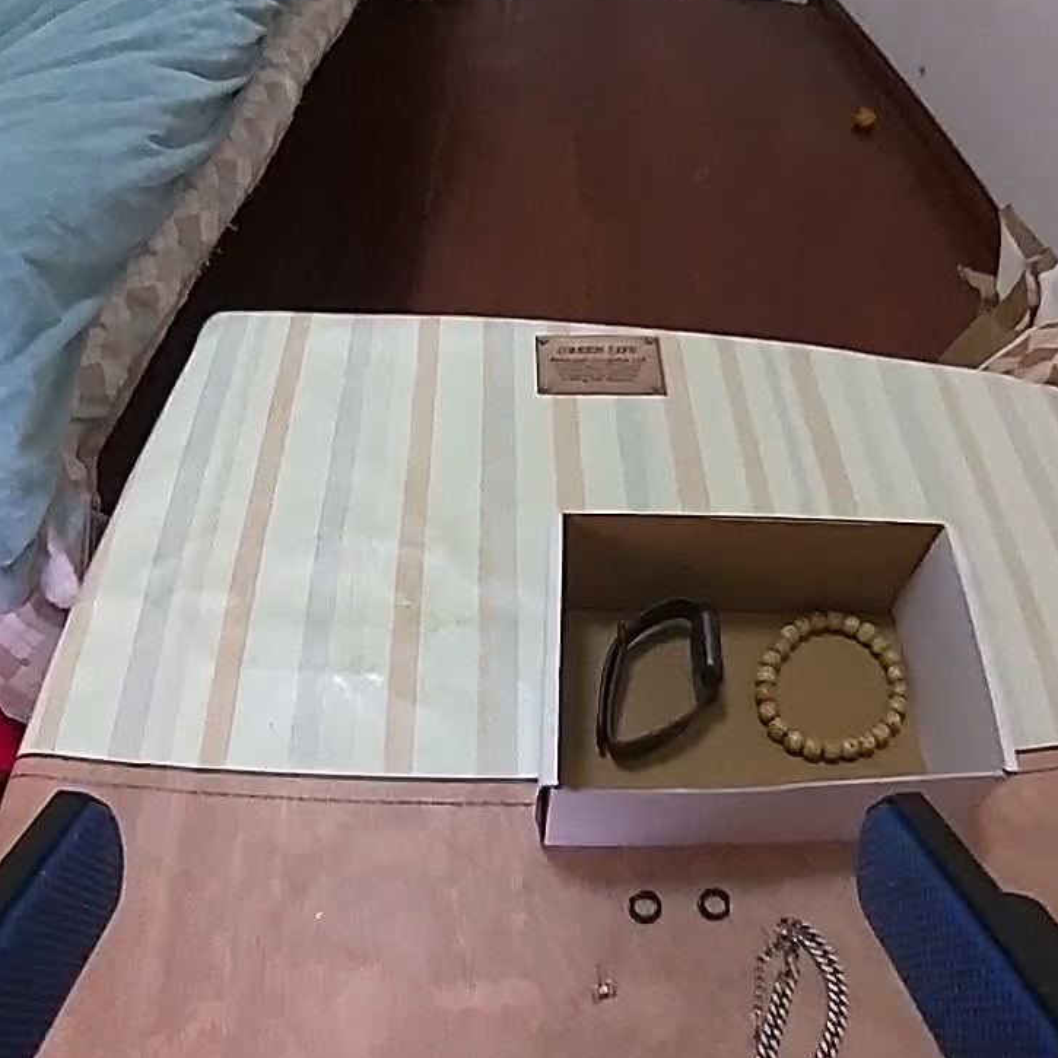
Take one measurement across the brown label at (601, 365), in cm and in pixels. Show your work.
True span ≈ 7.5 cm
Edges: (537, 365), (663, 365)
Apparent span = 663 - 537 = 126 px
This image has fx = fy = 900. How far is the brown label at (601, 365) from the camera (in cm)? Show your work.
Distance from the camera = focal length × true span / apparent span = 900 × 7.5 / 126 = 53.6 cm
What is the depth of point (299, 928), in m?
0.33
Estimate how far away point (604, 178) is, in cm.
146.6
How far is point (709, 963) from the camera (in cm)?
31.9
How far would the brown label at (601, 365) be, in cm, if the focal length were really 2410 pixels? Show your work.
Distance from the camera = focal length × true span / apparent span = 2410 × 7.5 / 126 = 143.5 cm
